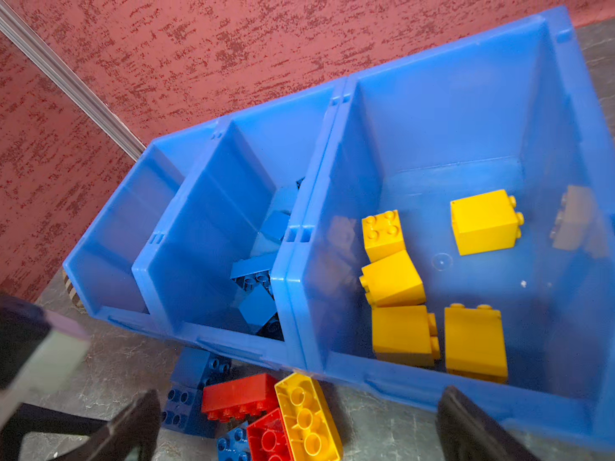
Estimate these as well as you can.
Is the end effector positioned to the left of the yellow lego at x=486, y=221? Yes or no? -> Yes.
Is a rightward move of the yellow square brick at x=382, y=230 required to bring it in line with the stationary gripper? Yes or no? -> No.
